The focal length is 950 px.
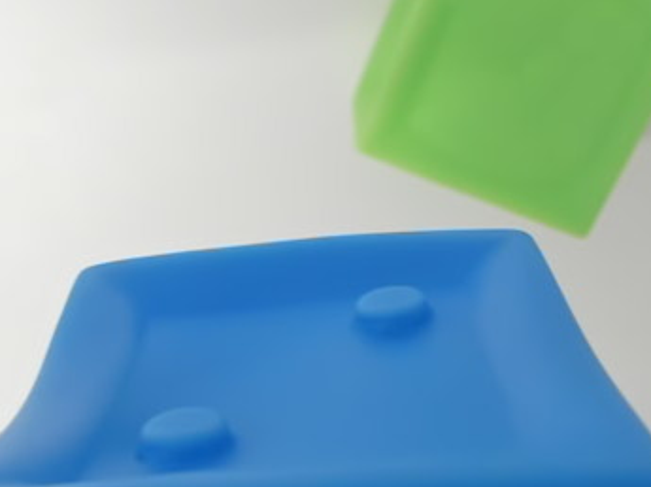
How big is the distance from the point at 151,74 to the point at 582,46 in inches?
4.33

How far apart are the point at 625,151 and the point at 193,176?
0.367 feet

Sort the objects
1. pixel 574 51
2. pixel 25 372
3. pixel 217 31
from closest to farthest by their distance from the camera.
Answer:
pixel 574 51, pixel 217 31, pixel 25 372

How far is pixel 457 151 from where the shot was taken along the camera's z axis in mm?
197

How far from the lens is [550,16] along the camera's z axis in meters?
0.189

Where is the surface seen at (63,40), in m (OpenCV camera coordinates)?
(-0.066, -0.052, 0.242)

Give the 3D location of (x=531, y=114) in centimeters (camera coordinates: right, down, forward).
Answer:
(4.2, -2.7, 19.5)

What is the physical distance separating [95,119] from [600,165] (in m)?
0.128

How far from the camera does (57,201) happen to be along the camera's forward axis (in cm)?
25.5

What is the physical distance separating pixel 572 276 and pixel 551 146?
0.073 meters

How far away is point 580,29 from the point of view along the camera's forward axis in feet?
0.622

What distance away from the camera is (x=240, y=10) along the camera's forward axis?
9.40 inches

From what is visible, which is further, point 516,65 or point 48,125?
point 48,125

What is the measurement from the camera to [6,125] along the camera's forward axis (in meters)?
0.249

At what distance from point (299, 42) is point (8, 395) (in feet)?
0.424

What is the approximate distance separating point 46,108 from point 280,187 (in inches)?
2.51

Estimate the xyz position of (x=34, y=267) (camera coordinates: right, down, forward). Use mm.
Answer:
(-79, 6, 261)

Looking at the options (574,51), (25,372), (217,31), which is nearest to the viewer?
(574,51)

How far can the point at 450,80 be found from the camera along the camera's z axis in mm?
194

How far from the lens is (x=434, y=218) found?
0.255m

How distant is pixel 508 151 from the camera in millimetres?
197

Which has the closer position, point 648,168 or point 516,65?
point 516,65

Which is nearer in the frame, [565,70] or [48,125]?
[565,70]
